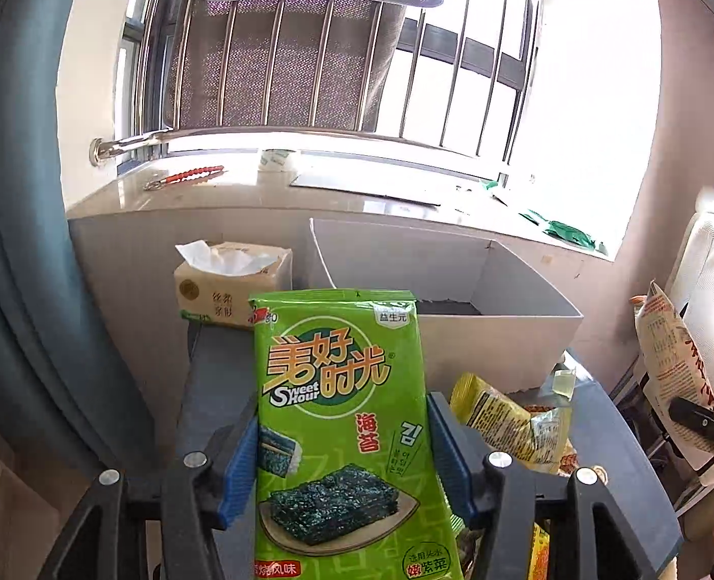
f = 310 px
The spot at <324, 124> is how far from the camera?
77.5 centimeters.
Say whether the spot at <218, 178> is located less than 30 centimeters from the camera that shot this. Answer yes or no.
No.
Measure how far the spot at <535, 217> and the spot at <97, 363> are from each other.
97.7 centimeters.
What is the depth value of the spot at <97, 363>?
40.6 centimeters.
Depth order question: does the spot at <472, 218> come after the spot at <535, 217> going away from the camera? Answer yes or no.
No.
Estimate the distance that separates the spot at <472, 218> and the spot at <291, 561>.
58.9 centimeters.
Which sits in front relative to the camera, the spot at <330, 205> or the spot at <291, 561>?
The spot at <291, 561>.
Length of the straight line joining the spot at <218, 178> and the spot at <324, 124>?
36.6 centimeters.
